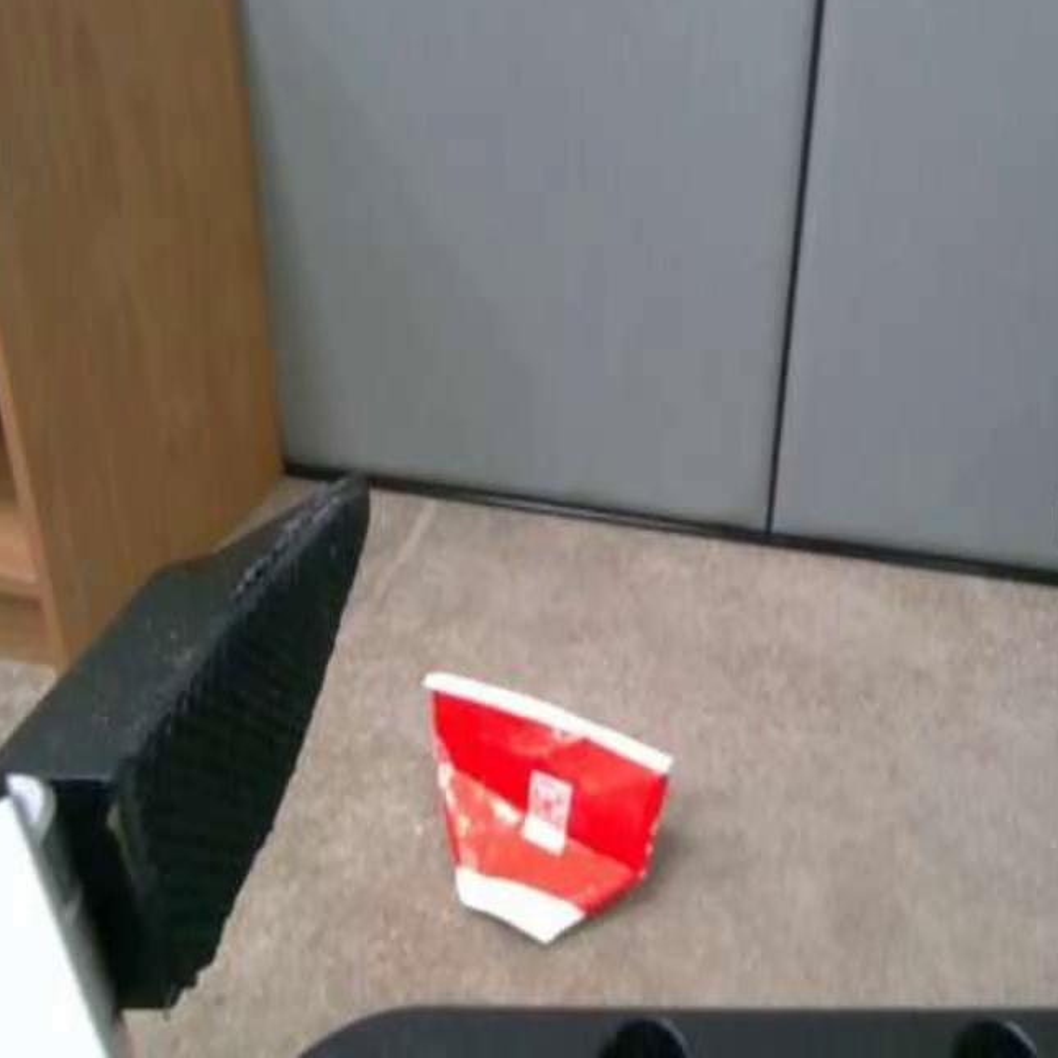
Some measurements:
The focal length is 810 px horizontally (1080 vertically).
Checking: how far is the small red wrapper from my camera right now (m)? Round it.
0.51 m.
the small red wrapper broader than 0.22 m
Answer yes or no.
No.
